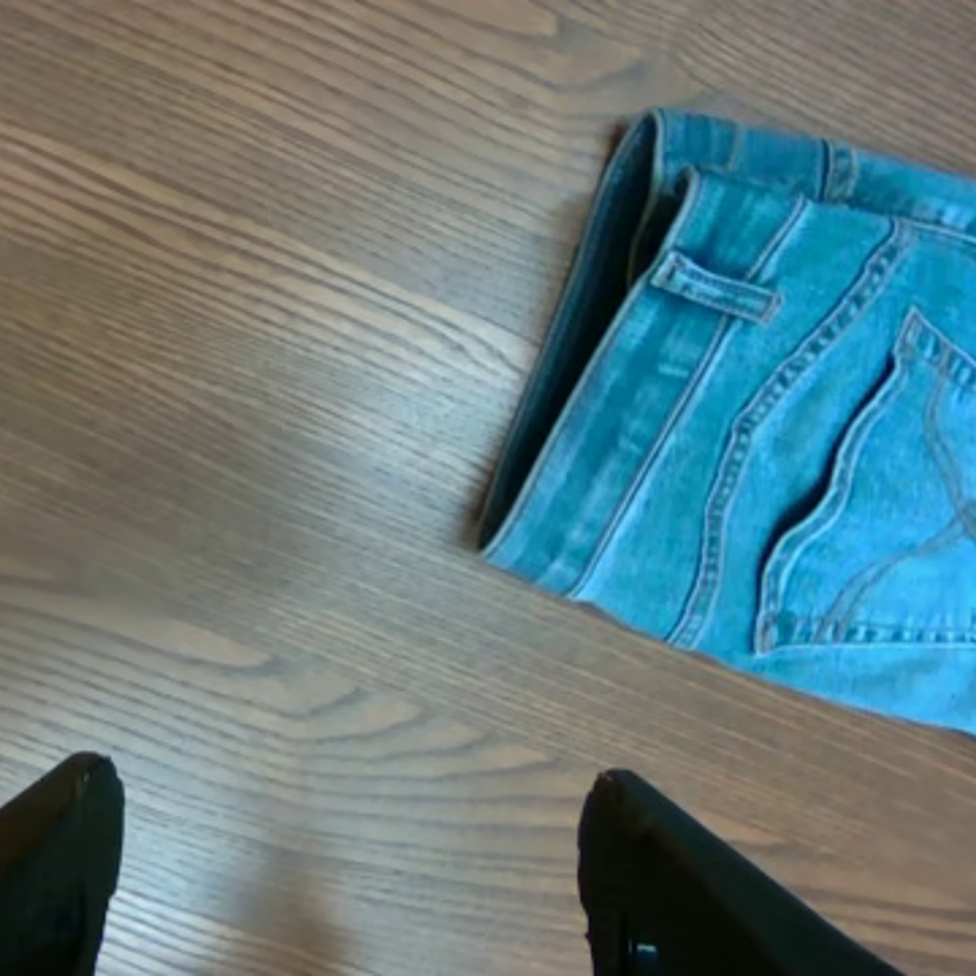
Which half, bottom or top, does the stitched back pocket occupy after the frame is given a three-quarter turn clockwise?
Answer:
Top.
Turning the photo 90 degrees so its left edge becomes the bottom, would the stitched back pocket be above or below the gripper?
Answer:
Above.
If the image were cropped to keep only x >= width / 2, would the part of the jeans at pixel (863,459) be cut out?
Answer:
No.
